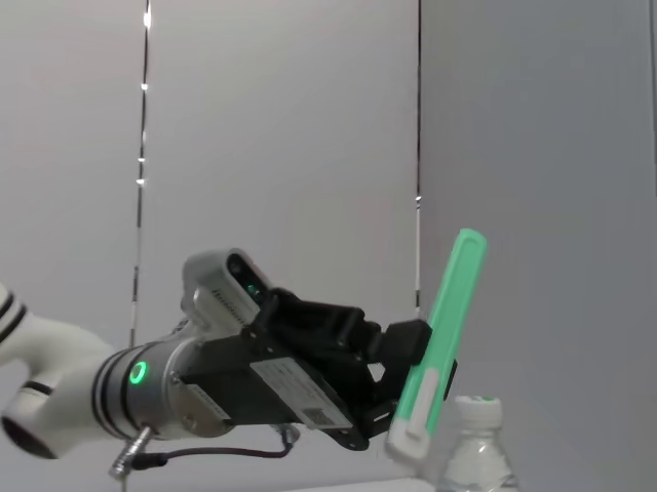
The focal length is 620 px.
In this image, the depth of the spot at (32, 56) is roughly 76 centimetres.
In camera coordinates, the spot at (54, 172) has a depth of 76 centimetres.
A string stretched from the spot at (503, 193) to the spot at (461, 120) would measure 13 centimetres.
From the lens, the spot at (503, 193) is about 77 centimetres away.
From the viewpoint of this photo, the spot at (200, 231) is 81 centimetres away.
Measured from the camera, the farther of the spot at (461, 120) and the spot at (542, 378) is the spot at (461, 120).
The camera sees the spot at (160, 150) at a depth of 80 centimetres.
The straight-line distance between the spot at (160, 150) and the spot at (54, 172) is 13 centimetres.
